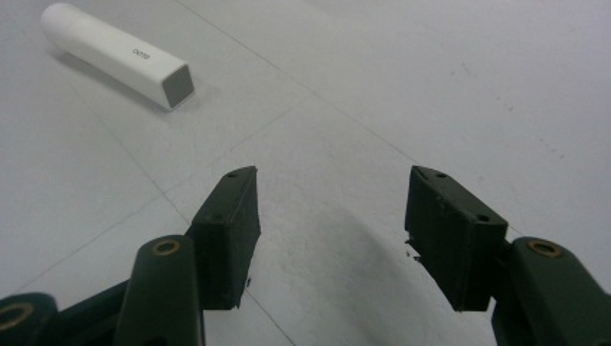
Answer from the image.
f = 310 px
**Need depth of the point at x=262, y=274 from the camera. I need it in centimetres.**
I'd say 11.5 cm.

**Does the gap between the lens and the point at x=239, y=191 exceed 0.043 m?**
Yes.

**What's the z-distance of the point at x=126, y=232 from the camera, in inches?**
4.8 in.

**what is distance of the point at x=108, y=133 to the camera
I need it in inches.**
Approximately 5.9 in.

